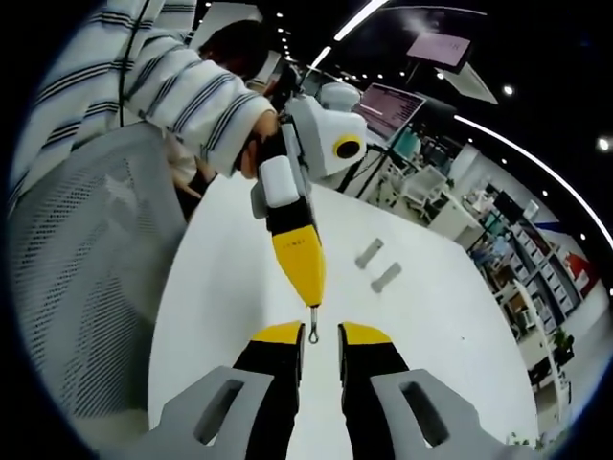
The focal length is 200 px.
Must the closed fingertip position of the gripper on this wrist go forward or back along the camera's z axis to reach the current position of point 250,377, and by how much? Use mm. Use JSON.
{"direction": "back", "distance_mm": 72}

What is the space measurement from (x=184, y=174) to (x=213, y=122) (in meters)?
0.631

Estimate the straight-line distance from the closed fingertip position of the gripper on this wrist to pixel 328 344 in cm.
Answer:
13.7

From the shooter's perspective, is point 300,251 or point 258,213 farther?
point 258,213

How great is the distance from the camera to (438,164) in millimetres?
5048

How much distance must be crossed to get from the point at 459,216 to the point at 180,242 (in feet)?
11.761

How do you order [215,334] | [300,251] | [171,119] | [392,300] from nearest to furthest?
1. [300,251]
2. [171,119]
3. [215,334]
4. [392,300]

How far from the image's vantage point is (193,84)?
0.437 feet

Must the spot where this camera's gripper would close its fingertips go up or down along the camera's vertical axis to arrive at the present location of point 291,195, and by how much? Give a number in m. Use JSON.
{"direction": "up", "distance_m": 0.086}

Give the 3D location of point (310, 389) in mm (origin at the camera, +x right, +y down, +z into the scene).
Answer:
(-6, 173, 180)

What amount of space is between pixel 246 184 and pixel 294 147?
12.36 inches

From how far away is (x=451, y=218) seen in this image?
2814 mm

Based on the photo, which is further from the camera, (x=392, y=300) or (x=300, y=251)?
(x=392, y=300)

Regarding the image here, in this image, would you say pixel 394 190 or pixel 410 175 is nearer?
pixel 410 175

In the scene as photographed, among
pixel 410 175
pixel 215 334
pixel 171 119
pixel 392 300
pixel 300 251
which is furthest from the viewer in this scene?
pixel 410 175

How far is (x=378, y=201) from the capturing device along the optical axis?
2844 mm

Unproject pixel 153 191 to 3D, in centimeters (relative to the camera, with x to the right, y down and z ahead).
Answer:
(-20.0, -5.4, 18.7)

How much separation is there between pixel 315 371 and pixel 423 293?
33.6 centimetres

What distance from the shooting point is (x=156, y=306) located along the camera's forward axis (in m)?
0.181

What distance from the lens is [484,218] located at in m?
3.069

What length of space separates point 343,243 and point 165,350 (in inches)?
14.30

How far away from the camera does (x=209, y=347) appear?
0.169 metres

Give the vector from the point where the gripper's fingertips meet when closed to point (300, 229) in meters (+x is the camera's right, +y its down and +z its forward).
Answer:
(-0.013, -0.065, -0.007)

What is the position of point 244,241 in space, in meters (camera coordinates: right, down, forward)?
(-0.111, 0.011, 0.302)

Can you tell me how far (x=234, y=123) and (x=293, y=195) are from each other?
105 mm

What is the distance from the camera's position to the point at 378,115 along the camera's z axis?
2.138 feet

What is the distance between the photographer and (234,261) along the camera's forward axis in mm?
267
